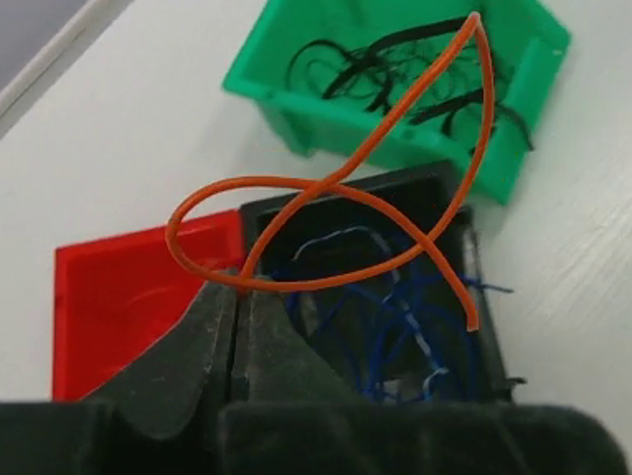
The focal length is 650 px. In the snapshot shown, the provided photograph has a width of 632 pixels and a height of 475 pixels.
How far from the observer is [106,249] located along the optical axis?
37.7 centimetres

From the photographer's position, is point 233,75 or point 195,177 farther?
point 195,177

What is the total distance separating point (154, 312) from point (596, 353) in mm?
269

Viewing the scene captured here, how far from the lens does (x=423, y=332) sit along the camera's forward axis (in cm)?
35.3

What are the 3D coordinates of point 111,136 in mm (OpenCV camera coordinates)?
(-163, -81, 501)

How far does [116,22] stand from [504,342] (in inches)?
15.98

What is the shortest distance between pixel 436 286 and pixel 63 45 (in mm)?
401

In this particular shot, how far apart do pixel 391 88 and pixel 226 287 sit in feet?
1.03

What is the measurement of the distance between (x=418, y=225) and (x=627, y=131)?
14.9cm

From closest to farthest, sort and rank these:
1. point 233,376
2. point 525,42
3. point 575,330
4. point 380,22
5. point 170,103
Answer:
1. point 233,376
2. point 575,330
3. point 525,42
4. point 380,22
5. point 170,103

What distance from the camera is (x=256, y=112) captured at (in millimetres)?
476

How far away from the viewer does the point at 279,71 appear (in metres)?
0.42

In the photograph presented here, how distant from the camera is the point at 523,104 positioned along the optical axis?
38.6 cm

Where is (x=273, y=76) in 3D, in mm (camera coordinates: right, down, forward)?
(-29, -106, 420)

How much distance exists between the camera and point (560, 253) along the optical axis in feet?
1.28

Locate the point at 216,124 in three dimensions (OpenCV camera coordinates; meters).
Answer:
(-0.075, -0.085, 0.480)

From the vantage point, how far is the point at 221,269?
378mm

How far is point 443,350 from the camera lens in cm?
34.5

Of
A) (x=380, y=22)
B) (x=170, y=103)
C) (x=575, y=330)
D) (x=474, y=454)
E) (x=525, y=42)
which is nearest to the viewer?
(x=474, y=454)

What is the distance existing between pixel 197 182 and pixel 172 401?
0.40 meters

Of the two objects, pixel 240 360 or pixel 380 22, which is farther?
pixel 380 22

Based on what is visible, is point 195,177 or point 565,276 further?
point 195,177

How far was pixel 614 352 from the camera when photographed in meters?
0.37
